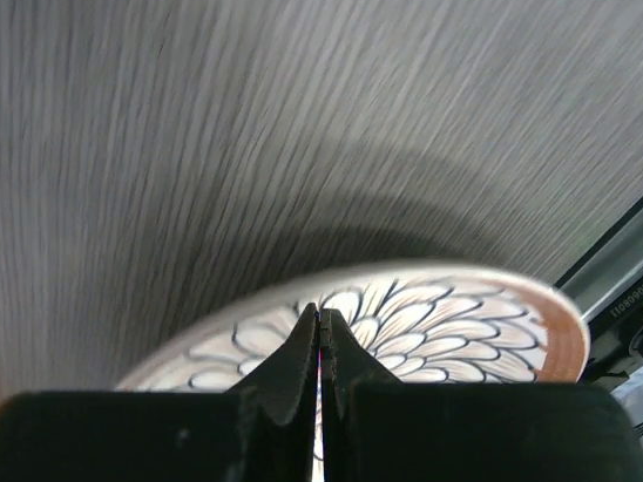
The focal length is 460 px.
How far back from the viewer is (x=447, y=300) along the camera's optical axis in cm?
18.8

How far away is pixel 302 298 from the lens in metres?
0.162

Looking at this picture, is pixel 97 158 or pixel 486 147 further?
pixel 486 147

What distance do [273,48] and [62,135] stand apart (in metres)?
0.056

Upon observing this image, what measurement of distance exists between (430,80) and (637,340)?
19.9 centimetres

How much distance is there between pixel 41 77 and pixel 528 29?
0.120 metres

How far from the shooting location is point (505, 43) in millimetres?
123

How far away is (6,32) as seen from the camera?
9.7 centimetres

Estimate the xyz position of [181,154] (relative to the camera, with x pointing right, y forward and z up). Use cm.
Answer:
(-3.7, 12.5, 2.3)

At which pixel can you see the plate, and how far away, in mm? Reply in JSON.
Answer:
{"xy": [449, 319], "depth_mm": 199}

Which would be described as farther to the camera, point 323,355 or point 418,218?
point 418,218

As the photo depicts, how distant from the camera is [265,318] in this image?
0.548 ft

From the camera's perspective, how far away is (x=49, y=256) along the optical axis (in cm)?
13.8

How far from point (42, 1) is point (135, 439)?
9.9 cm

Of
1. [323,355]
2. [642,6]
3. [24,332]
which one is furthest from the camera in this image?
[24,332]

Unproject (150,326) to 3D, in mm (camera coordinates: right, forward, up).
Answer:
(-62, 169, -31)

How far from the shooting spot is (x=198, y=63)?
0.359ft

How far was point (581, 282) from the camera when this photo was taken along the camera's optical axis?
0.235 m
